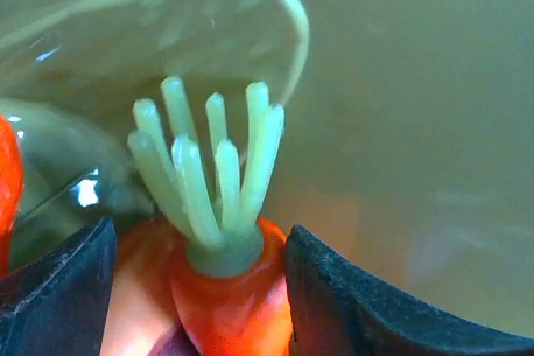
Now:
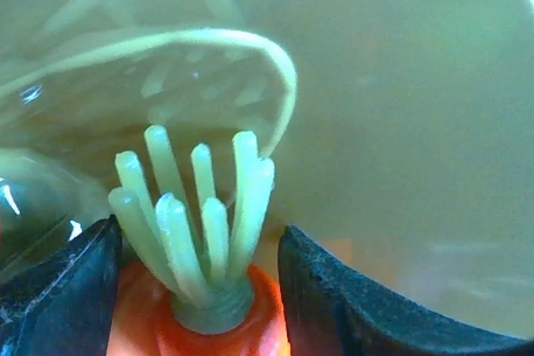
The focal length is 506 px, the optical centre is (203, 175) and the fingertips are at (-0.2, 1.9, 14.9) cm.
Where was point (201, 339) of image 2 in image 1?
[212, 282]
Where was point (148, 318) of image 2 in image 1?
[162, 270]
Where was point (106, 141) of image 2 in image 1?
[124, 96]
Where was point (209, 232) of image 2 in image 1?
[222, 175]
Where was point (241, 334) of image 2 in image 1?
[250, 279]
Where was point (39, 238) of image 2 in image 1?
[60, 190]
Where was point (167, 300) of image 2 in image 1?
[180, 249]
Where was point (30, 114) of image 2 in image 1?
[52, 63]
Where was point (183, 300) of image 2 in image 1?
[196, 244]
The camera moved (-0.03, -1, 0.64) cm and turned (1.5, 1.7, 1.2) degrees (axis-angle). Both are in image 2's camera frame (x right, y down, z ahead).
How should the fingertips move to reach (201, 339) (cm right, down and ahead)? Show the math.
Match in image 1: (212, 282)
Lens distortion: small
With the camera's turn undone = (212, 282) rotated by (-1.5, -1.7, -1.2) degrees = (199, 296)
Disparity in y = 296 - 339 = -43 px
Pixels from centre = 296 - 175 = 121 px
Depth = (focal length * move down - pixels from centre * move ahead) / disparity = (506 * (-1) - 121 * 0.64) / (-43) = (-506 - 77.44) / (-43) = -583.44 / (-43) = 13.6 cm
Right of the camera = (x - centre x) * depth / focal length = (201 - 203) * 13.6 / 506 = -0.1 cm
Down from the camera = (y - centre y) * depth / focal length = (339 - 175) * 13.6 / 506 = 4.4 cm
Offset = (right, down, depth) - fingertips = (-0.1, 4.4, 13.6) - (-0.2, 1.9, 14.9) = (0.1, 2.5, -1.3) cm
Would the fingertips close on that exact spot? maybe
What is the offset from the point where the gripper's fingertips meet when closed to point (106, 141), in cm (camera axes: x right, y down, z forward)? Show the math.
Match in image 1: (124, 96)
Lens distortion: small
With the camera's turn undone = (124, 96) rotated by (-1.5, -1.7, -1.2) degrees = (107, 111)
Disparity in y = 111 - 141 = -30 px
Pixels from centre = 111 - 175 = -64 px
Depth = (focal length * move down - pixels from centre * move ahead) / disparity = (506 * (-1) - (-64) * 0.64) / (-30) = (-506 - (-40.96)) / (-30) = -465.04 / (-30) = 15.5 cm
Right of the camera = (x - centre x) * depth / focal length = (106 - 203) * 15.5 / 506 = -3.0 cm
Down from the camera = (y - centre y) * depth / focal length = (141 - 175) * 15.5 / 506 = -1.0 cm
Offset = (right, down, depth) - fingertips = (-3.0, -1.0, 15.5) - (-0.2, 1.9, 14.9) = (-2.8, -2.9, 0.6) cm
Would the fingertips close on that exact spot? no
